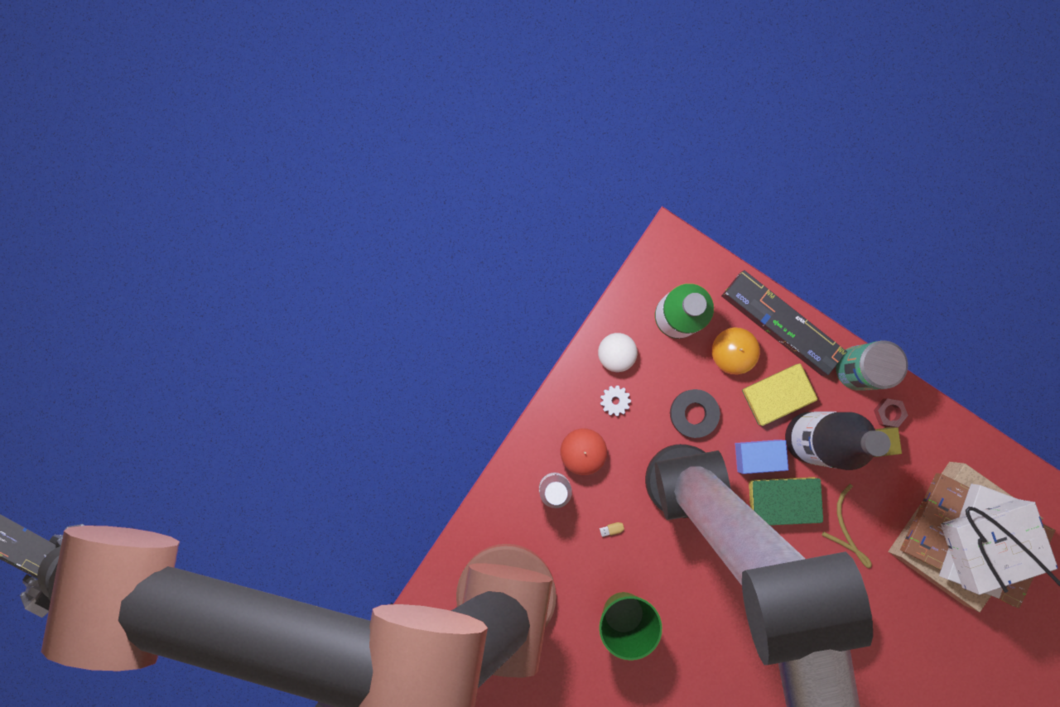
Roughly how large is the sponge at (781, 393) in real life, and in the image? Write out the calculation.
Physical size ≈ 9.3 cm
Edge pixels: (750, 408), (808, 381)
Apparent size = √((808 − 750)² + (408 − 381)²) = 64 px
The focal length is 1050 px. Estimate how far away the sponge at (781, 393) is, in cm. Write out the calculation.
Distance = focal length × physical size / apparent size = 1050 × 9.3 / 64 = 152.6 cm
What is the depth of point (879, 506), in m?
1.546
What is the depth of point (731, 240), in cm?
223.4
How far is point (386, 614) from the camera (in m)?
0.975
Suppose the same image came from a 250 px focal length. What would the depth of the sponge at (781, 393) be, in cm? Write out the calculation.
Distance = focal length × physical size / apparent size = 250 × 9.3 / 64 = 36.3 cm
